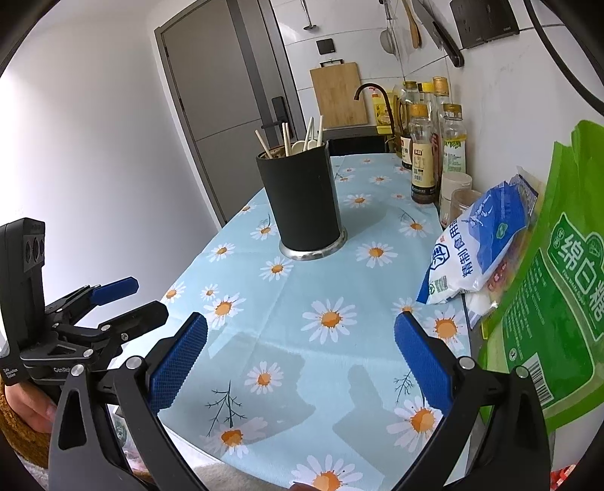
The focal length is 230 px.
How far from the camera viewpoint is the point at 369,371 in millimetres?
198

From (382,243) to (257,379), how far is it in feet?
0.878

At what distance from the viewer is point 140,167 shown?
47.31 inches

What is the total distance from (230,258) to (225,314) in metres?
0.138

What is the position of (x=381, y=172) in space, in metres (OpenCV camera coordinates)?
(0.232, -0.220, 0.601)

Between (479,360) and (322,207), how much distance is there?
0.924 ft

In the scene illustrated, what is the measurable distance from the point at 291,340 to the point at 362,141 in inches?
44.19

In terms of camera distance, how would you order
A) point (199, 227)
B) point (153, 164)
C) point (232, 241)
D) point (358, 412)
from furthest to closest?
1. point (199, 227)
2. point (153, 164)
3. point (232, 241)
4. point (358, 412)

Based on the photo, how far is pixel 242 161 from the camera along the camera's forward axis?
1505mm

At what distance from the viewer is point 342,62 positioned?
911 millimetres

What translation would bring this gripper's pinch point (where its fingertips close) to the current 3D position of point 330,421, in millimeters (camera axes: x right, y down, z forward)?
(27, 118, 37)

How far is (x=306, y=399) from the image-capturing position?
0.190 meters

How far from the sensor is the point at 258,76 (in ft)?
3.568

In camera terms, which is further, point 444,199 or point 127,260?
point 127,260

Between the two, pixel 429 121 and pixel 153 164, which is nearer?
pixel 429 121

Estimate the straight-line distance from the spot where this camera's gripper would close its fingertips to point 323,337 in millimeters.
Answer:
134

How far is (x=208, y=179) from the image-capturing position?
1683 mm

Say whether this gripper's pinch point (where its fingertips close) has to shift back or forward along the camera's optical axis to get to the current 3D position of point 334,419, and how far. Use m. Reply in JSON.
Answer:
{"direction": "forward", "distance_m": 0.038}

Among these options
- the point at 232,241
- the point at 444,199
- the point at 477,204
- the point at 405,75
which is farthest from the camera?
the point at 405,75

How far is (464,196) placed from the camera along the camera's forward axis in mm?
255

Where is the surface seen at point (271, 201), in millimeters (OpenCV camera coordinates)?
(-42, -74, 340)

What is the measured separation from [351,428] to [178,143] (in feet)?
6.239

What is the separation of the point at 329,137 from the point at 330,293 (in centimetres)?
112.2

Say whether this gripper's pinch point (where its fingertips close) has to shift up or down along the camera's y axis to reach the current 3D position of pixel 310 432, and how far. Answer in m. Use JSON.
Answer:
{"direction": "down", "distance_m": 0.127}

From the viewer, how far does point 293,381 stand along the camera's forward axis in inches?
8.22

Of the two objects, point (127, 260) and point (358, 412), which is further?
point (127, 260)

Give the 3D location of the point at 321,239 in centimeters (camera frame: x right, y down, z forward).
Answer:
(3.3, -1.7, 35.5)
